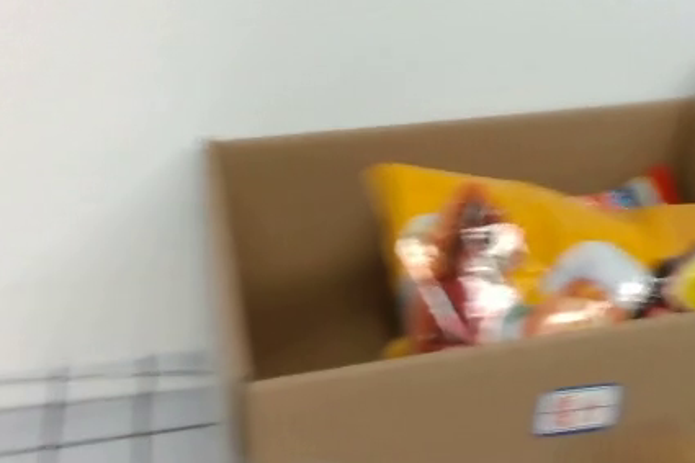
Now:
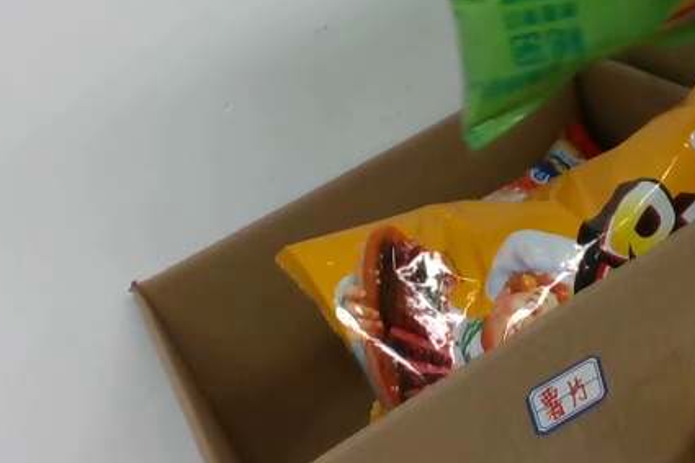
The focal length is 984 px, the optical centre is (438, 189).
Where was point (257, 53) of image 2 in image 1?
out of view
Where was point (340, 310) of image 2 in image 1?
[407, 243]
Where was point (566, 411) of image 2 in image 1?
[570, 424]
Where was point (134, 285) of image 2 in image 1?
[210, 140]
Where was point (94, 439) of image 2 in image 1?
[107, 264]
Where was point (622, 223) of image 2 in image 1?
[692, 275]
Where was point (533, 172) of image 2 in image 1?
[617, 195]
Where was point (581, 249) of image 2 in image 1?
[645, 282]
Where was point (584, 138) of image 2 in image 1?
[671, 182]
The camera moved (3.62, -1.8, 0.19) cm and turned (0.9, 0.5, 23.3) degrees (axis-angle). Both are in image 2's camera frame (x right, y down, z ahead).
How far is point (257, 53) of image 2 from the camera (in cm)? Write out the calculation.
Same point in image 1: out of view, so can't triangulate
Estimated depth ≈ 55.4 cm
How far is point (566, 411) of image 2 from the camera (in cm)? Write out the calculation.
Same point in image 1: (570, 424)
Lens distortion: small
With the camera's turn undone = (570, 424) rotated by (-0.9, -0.5, -23.3) degrees = (647, 370)
Shift in x = 647 - 566 = 81 px
Pixels from centre = 647 - 438 = 209 px
Depth = (focal length * move right - pixels from centre * move ahead) / shift = (984 * 3.62 - 209 * 0.19) / 81 = (3562.08 - 39.71) / 81 = 3522.37 / 81 = 43.5 cm
